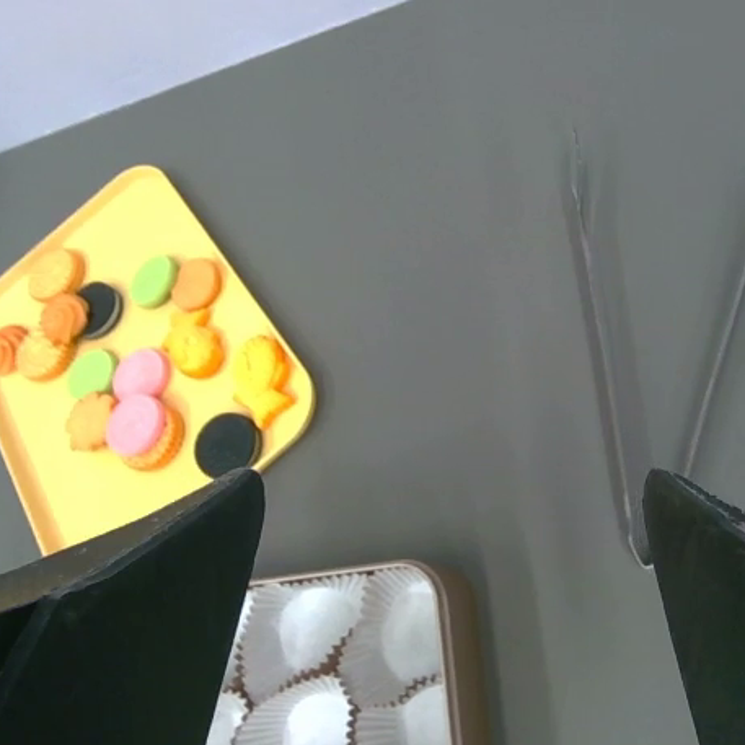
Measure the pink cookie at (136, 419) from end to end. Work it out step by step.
Real size ~ 4.3 cm
Endpoints: (125, 455), (145, 395)
Size in the image = sqrt((145 - 125)**2 + (455 - 395)**2) = 63 px
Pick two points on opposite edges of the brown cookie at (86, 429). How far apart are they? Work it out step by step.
Real size ~ 4.1 cm
Endpoints: (81, 449), (95, 394)
Size in the image = sqrt((95 - 81)**2 + (449 - 394)**2) = 57 px
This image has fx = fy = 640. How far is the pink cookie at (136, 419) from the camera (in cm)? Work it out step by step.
Depth = focal length * real size / size in the image = 640 * 4.3 / 63 = 43.7 cm
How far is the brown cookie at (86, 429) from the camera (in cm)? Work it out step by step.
Depth = focal length * real size / size in the image = 640 * 4.1 / 57 = 46.0 cm
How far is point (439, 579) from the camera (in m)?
0.311
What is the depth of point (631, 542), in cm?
34.4
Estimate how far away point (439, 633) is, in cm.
29.9
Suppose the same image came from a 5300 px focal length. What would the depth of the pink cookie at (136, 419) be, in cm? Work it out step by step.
Depth = focal length * real size / size in the image = 5300 * 4.3 / 63 = 361.7 cm
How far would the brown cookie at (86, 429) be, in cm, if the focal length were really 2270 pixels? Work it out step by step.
Depth = focal length * real size / size in the image = 2270 * 4.1 / 57 = 163.3 cm
